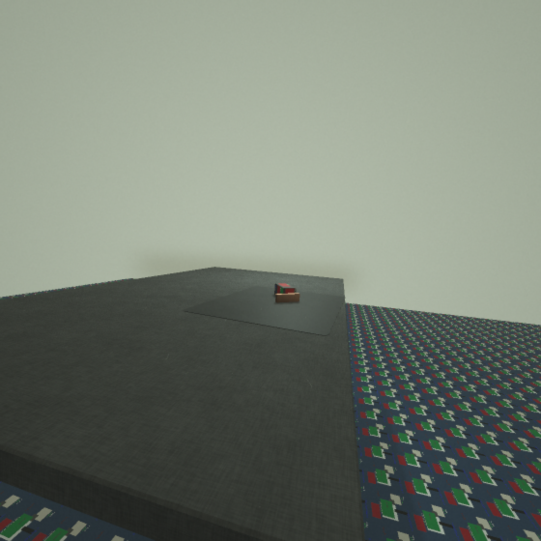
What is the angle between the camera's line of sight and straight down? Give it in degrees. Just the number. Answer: 84
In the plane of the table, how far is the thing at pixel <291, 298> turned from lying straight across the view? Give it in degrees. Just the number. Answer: 28
